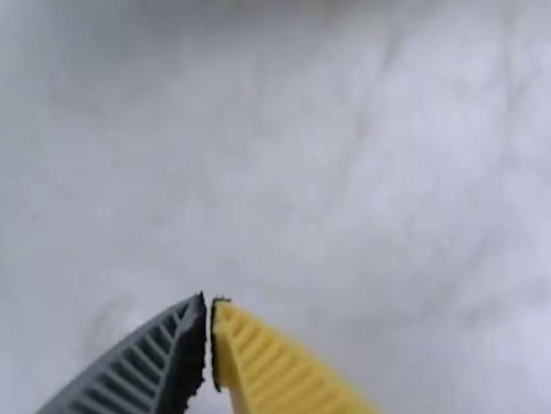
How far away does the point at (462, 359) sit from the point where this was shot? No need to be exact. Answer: Close to 17 cm.
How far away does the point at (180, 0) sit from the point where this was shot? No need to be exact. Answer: Close to 15 cm.
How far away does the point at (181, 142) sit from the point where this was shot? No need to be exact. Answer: Close to 15 cm.
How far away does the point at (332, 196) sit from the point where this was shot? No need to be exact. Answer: Close to 16 cm.
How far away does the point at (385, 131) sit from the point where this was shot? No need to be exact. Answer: Close to 16 cm.
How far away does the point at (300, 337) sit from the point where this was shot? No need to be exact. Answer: Close to 16 cm.
